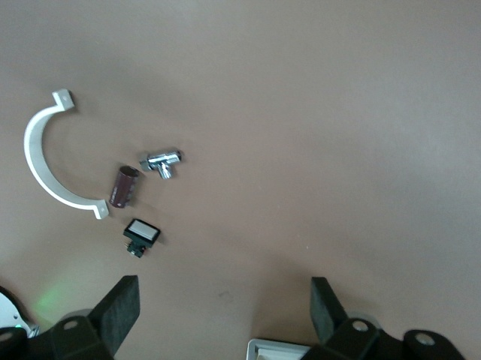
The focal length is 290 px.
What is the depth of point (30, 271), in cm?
55.0
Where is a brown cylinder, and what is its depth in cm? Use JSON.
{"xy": [128, 175], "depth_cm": 42.8}
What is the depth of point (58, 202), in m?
0.486
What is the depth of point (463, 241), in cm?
43.6
